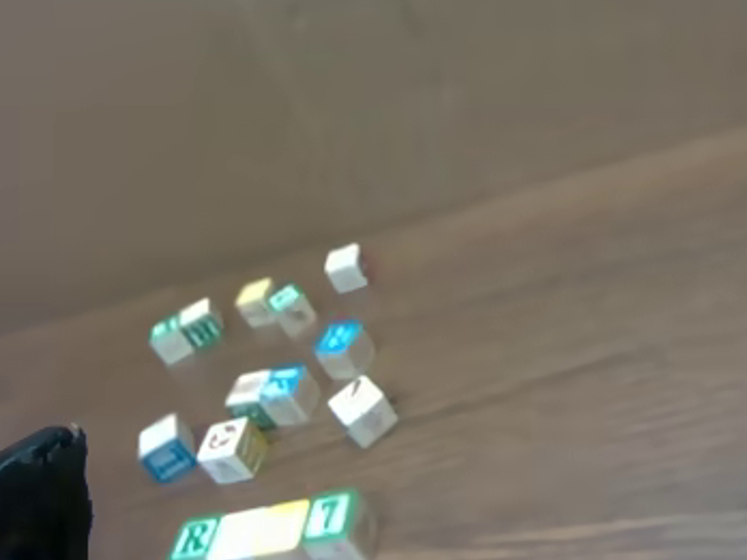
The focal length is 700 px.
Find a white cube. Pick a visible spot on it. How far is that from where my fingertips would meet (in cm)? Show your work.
Where the fingertips would meet: pixel (458, 469), depth: about 9.5 cm
White cube: pixel (359, 402), depth: about 45.5 cm
Ahead = object depth - fingertip depth = 45.5 - 9.5 = 36.0 cm
Right of the fingertips: about -6.5 cm
Down from the fingertips: about 8.8 cm
Total distance = sqrt(ahead^2 + right^2 + down^2) = sqrt(36.0^2 + (-6.5)^2 + 8.8^2) = 37.6 cm
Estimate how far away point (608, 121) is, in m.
0.63
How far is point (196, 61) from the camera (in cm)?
66.9
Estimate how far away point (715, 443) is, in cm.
35.9
